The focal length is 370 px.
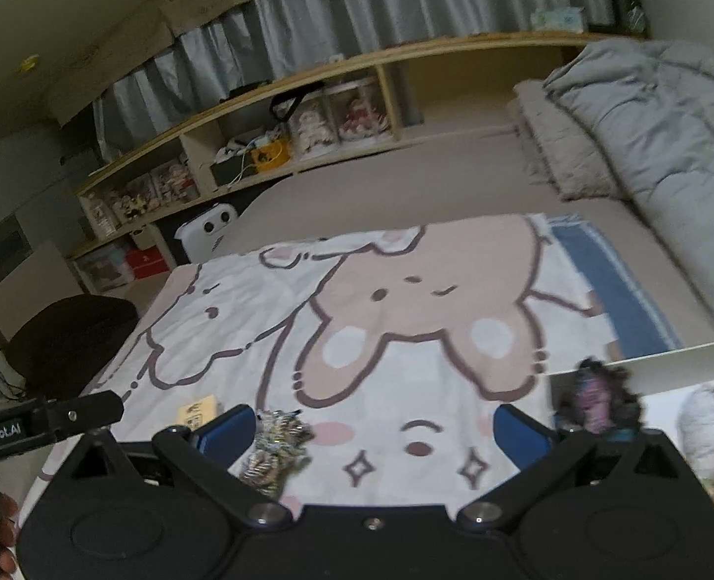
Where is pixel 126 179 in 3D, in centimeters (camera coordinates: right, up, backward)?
(-106.1, 52.4, -139.0)

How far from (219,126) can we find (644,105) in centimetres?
139.8

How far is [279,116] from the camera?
3.542ft

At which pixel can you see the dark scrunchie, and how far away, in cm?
[600,401], 20.8 cm

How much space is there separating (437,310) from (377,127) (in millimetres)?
839

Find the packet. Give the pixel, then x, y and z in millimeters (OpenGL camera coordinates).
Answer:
[199, 411], at (-175, -130, -362)

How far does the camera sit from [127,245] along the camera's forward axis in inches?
58.19

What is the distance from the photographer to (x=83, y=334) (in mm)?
941

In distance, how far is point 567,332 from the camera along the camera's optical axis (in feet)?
1.088

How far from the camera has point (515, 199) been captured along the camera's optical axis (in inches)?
26.05

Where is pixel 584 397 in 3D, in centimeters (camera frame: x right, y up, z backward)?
(16.1, -7.5, -21.6)

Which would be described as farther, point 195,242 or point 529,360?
point 195,242

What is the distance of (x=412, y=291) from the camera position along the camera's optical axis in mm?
475

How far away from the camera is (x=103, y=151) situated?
1475mm

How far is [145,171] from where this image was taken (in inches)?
54.39

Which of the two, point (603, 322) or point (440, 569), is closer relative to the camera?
point (440, 569)

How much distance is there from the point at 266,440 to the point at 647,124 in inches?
28.91

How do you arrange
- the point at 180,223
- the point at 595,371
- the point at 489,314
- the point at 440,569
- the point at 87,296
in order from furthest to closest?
1. the point at 180,223
2. the point at 87,296
3. the point at 489,314
4. the point at 595,371
5. the point at 440,569

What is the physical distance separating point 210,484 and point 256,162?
128.1 centimetres
